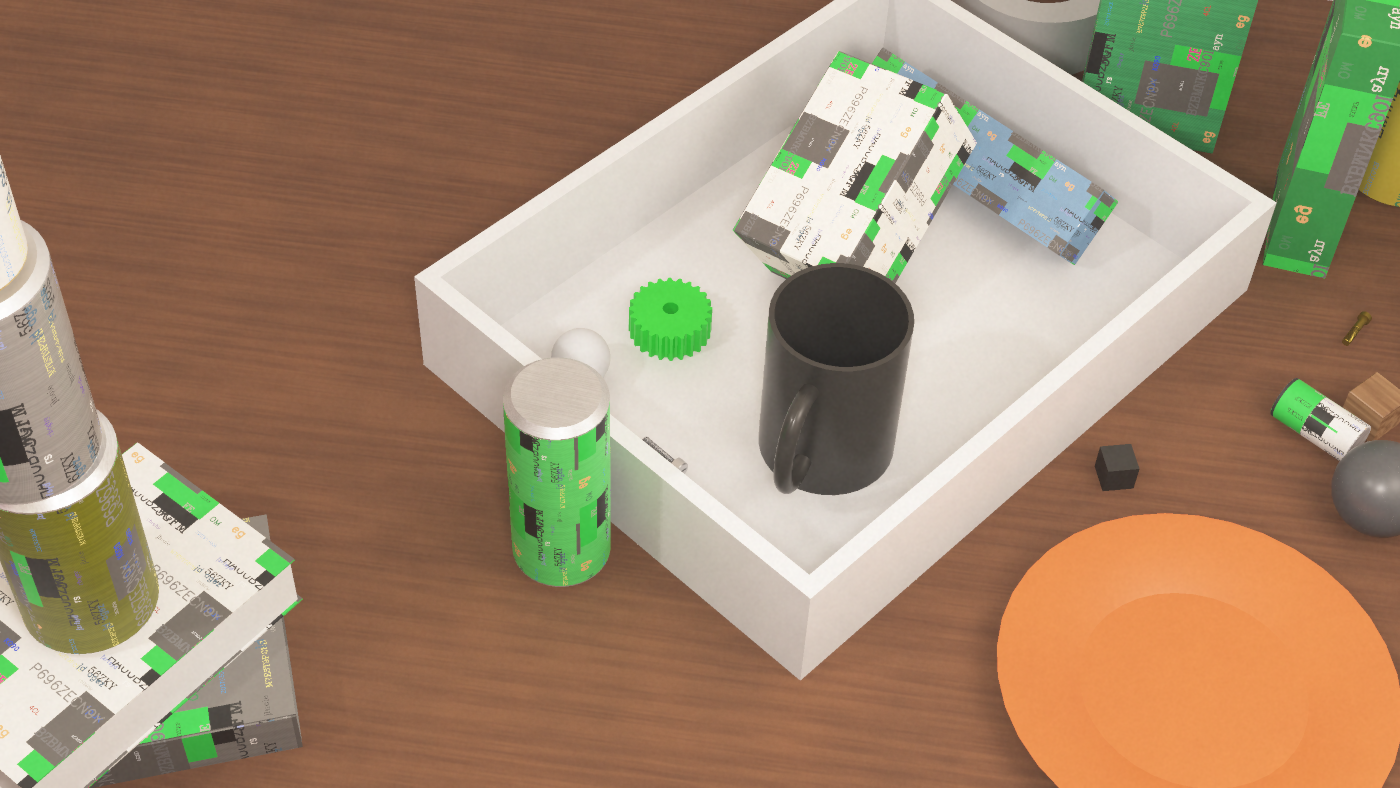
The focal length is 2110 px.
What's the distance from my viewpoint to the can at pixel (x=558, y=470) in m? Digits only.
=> 1.048
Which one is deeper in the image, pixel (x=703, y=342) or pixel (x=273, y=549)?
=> pixel (x=703, y=342)
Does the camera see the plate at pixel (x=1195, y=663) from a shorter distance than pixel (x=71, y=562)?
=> No.
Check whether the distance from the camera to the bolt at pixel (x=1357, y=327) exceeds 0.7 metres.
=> Yes.
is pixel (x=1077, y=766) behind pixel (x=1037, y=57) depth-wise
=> No.
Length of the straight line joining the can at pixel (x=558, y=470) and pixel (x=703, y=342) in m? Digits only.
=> 0.214
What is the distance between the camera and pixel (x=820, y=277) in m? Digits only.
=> 1.142
